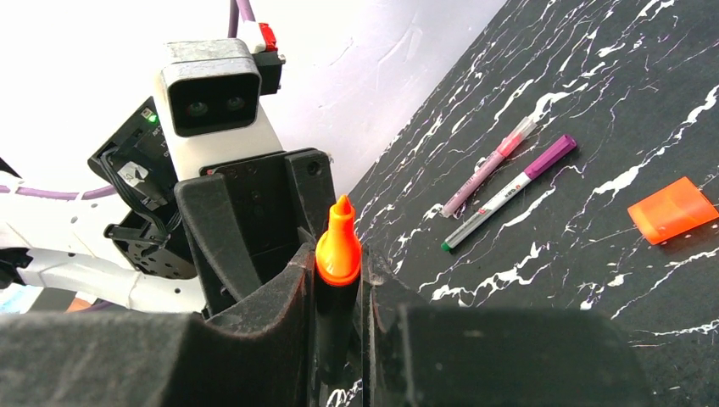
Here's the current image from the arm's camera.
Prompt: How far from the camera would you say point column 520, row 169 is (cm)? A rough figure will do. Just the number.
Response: 32

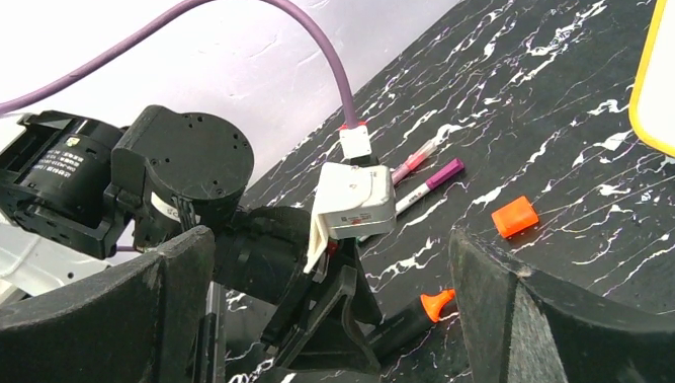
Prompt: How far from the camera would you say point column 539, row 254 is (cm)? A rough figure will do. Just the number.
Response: 33

